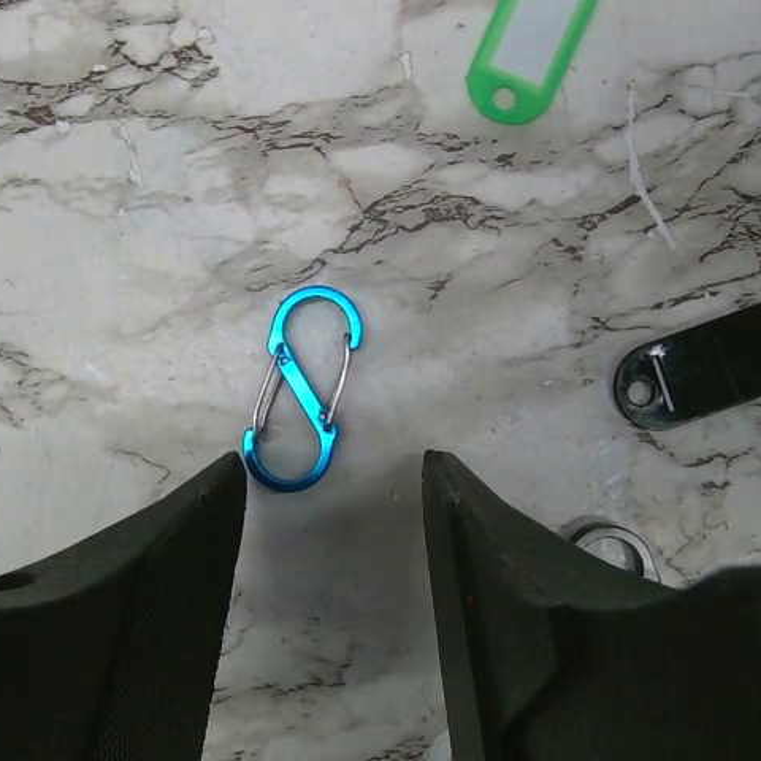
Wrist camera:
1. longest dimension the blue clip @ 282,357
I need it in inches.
2.1
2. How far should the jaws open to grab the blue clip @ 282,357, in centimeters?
1.9
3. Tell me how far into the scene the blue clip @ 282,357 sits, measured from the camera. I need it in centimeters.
15.5
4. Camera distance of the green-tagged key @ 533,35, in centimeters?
15.5
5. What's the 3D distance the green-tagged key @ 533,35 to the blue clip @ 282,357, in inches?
4.0
